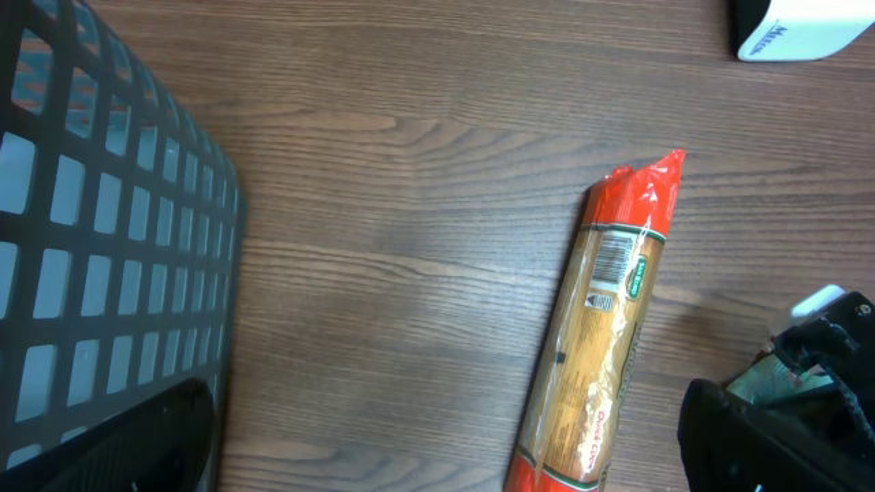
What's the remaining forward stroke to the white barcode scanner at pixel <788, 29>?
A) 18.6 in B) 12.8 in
B
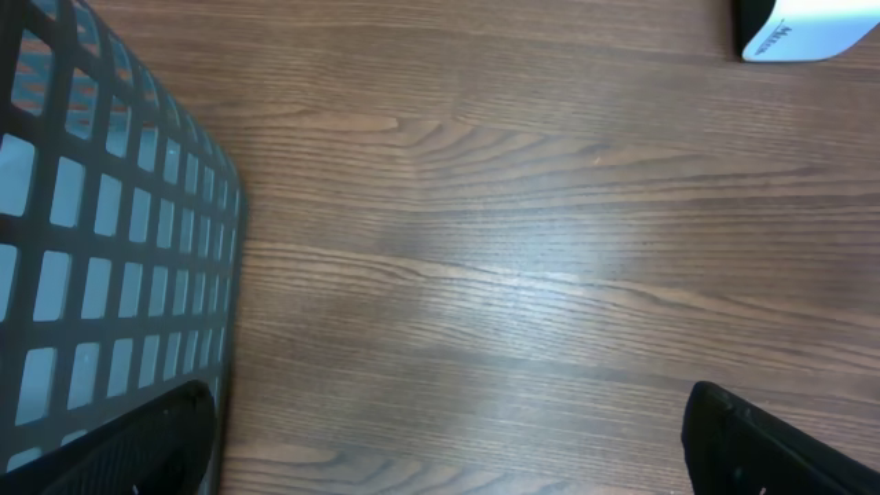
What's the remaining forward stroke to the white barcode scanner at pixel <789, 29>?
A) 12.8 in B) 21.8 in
A
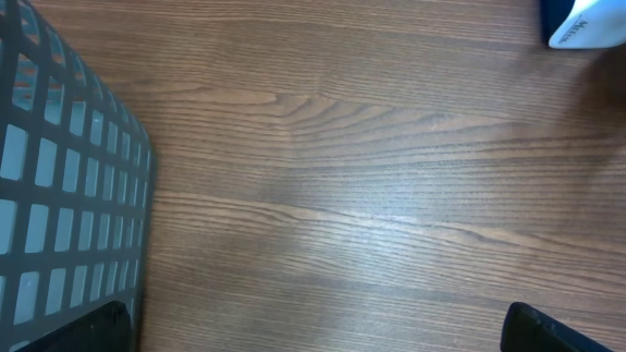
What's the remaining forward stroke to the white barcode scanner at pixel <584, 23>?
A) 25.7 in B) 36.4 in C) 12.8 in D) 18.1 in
C
